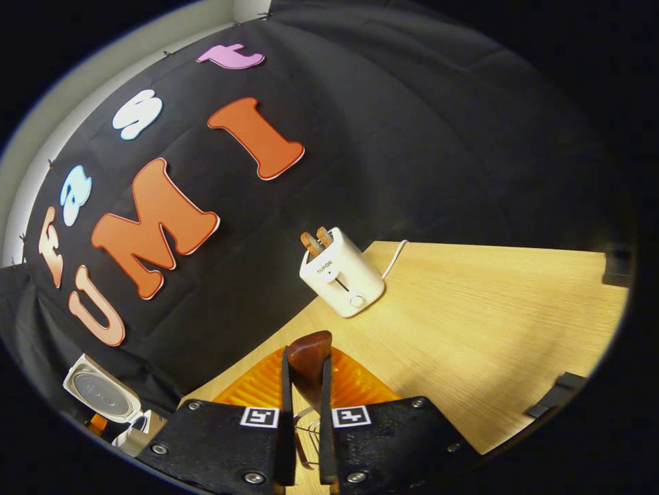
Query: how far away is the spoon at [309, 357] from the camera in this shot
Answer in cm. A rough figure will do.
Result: about 11 cm
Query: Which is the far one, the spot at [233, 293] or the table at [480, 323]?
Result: the spot at [233, 293]
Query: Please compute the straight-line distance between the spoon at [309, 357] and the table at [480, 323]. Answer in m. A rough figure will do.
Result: about 0.27 m
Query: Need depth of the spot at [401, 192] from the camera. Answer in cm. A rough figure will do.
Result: about 64 cm
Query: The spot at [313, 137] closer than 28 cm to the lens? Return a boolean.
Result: false
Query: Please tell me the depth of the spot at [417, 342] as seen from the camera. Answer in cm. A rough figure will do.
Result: about 29 cm
